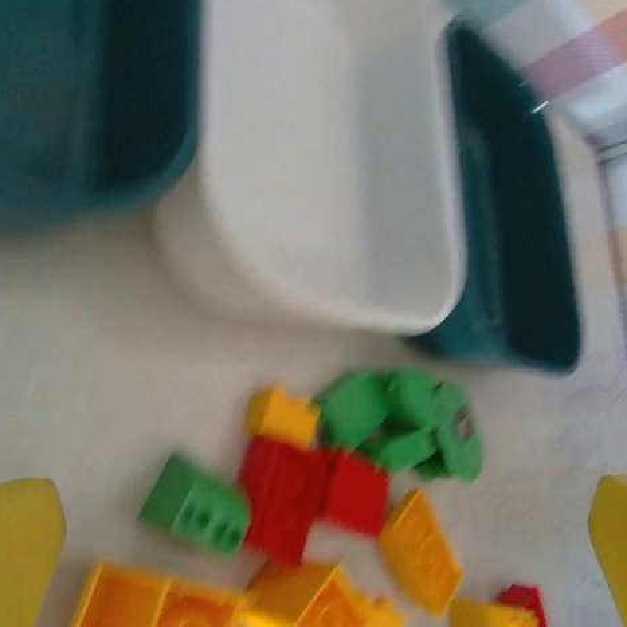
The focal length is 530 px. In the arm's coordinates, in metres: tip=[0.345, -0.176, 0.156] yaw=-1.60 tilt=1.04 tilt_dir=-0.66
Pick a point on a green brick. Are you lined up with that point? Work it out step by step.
Green brick: at (198, 506)
Going straight down, the gripper lands at: (45, 493)
Error right in the picture ≈ 0.044 m
Error up in the picture ≈ -0.005 m
Picture right, in the arm's axes = (cos(yaw), sin(yaw)) = (cos(-1.60), sin(-1.60)) = (-0.029, -1.000)
Picture up, in the arm's axes = (-sin(yaw), cos(yaw)) = (1.000, -0.029)
Move = error right * picture right + error up * picture up = 0.044 * (-0.029, -1.000) + (-0.005) * (1.000, -0.029) = (-0.006, -0.044) m
Target = tip + move = (0.345, -0.176) + (-0.006, -0.044) = (0.339, -0.220) m
Length of the move = sqrt((-0.006)^2 + (-0.044)^2) = 0.044 m
Lined up (within 0.02 m)? 0.044 >= 0.02, so no
